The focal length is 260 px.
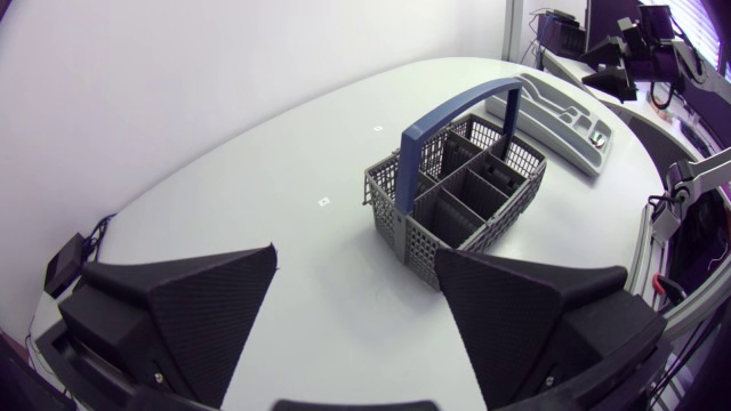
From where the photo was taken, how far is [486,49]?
1.11 meters

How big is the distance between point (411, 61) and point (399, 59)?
0.224 feet

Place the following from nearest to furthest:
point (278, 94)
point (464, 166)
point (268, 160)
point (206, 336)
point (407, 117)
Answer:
point (206, 336), point (464, 166), point (268, 160), point (407, 117), point (278, 94)

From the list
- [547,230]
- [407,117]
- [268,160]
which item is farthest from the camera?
[407,117]

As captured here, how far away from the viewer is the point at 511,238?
34.4cm

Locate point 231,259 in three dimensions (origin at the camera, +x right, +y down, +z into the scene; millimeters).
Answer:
(-38, 22, 71)

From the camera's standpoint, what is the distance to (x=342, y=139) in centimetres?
57.1

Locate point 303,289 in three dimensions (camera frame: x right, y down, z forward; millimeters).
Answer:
(-72, 145, 339)

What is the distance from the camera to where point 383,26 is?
0.74m

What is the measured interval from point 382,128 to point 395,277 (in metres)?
0.36

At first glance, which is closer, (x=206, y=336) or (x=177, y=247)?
(x=206, y=336)

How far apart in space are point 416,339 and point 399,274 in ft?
0.31

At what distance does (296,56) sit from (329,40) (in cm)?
11.4

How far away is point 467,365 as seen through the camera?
0.23 metres

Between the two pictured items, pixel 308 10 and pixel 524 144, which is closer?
pixel 524 144

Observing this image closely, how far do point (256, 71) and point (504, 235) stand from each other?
2.213ft

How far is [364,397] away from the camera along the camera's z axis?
0.742 feet

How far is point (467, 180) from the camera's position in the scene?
31.8 cm

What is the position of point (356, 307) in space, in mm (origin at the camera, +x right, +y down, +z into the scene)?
(3, 158, 312)

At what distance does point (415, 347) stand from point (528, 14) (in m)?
1.72

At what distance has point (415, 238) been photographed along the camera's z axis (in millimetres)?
276

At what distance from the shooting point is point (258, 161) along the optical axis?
0.56 meters

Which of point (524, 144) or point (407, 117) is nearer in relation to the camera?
point (524, 144)
